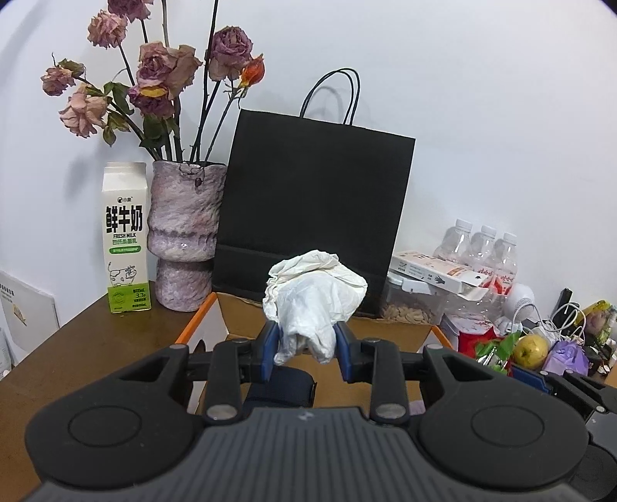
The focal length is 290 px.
Depth to point (435, 313), please.

44.1 cm

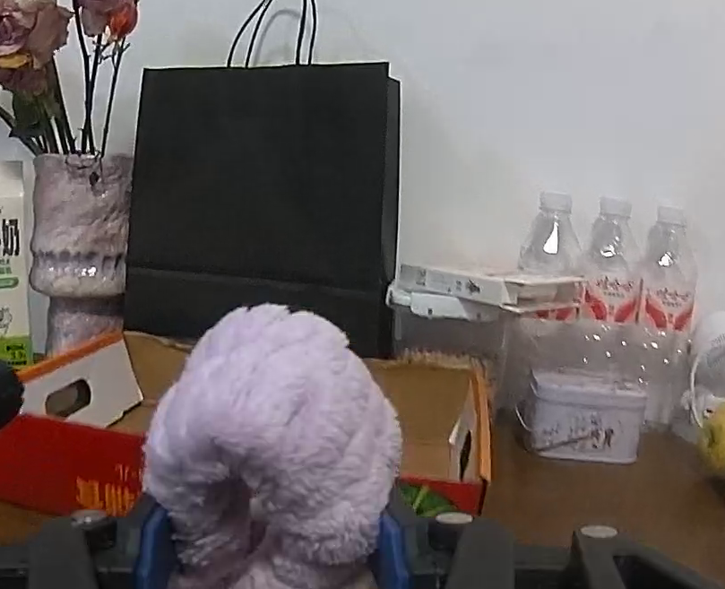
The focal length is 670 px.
Depth to the fluffy purple towel roll seen at (271, 437), please.

10.5 cm

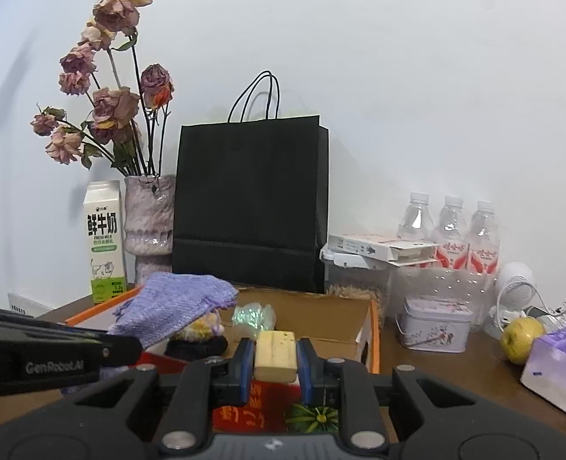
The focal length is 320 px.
Depth to the pale yellow block seen at (275, 355), please.

11.8 cm

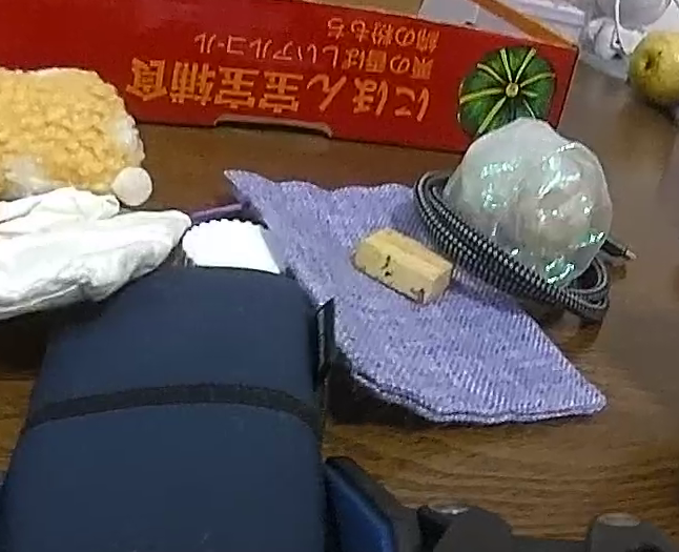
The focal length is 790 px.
Depth to point (651, 308), please.

31.6 cm

